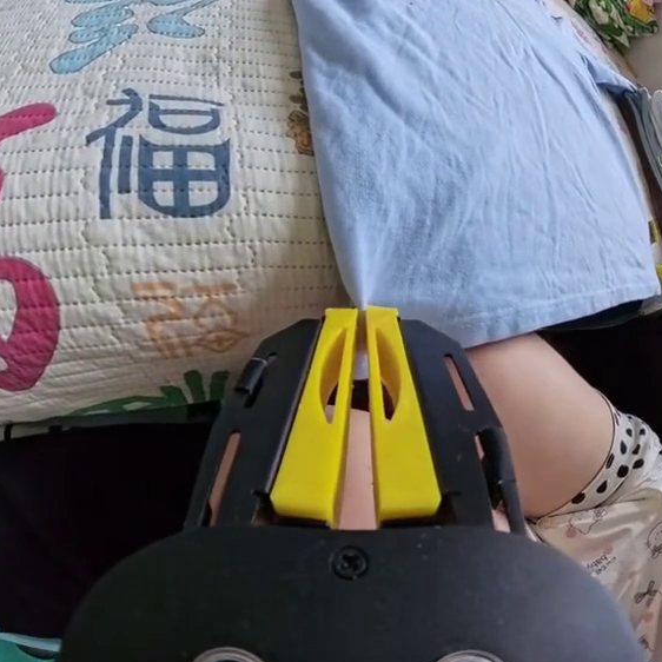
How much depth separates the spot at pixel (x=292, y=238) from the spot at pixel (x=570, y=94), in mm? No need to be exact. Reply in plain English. Seen from the camera, the spot at pixel (x=570, y=94) lies further off than the spot at pixel (x=292, y=238) by about 184 mm.
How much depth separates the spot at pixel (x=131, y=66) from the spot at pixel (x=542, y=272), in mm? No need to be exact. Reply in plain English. Seen from the camera, the spot at pixel (x=542, y=272) lies further off than the spot at pixel (x=131, y=66) by about 112 mm.
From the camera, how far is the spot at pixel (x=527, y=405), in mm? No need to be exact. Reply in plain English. From the viewpoint of this photo, the spot at pixel (x=527, y=405) is 305 mm away.
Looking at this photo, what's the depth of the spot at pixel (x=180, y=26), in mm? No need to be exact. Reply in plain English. From where the picture was taken, the spot at pixel (x=180, y=26) is about 215 mm away.
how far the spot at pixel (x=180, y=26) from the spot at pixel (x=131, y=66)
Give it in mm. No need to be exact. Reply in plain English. The real-world distance between the spot at pixel (x=180, y=26) and the spot at pixel (x=131, y=66) is approximately 75 mm.
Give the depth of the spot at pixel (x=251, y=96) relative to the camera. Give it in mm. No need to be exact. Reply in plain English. The spot at pixel (x=251, y=96) is at a depth of 239 mm.
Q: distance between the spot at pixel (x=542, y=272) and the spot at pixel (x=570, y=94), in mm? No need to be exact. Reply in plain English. The spot at pixel (x=570, y=94) lies at a distance from the spot at pixel (x=542, y=272) of about 463 mm.
